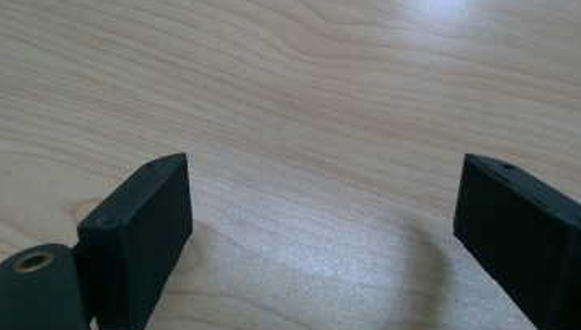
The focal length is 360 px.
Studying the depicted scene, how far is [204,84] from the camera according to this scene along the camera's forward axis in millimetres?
161

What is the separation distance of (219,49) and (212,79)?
0.060 ft

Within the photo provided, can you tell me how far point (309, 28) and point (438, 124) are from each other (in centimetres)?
8.0

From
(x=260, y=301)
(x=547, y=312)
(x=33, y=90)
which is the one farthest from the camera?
(x=33, y=90)

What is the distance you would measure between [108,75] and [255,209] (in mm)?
94

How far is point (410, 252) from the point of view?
130mm

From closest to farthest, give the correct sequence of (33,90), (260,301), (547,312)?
(547,312), (260,301), (33,90)

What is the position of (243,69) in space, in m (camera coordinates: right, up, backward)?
(-0.022, 0.045, -0.166)

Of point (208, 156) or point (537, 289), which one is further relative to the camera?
point (208, 156)

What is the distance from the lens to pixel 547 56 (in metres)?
0.18

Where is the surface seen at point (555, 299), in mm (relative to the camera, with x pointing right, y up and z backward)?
(52, -26, -70)

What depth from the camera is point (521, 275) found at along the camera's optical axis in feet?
0.26

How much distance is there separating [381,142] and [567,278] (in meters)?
0.09

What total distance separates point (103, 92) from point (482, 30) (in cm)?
19.3

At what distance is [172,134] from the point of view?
14.9cm

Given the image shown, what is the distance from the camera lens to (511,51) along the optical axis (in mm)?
180

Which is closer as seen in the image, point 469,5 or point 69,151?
point 69,151

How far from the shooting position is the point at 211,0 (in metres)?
0.18

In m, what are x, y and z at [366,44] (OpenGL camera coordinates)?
(0.038, 0.061, -0.177)

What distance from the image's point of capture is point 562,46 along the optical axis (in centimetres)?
18.4

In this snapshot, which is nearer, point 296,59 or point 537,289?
point 537,289

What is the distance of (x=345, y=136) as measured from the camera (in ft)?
0.50

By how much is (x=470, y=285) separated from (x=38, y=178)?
0.17 m
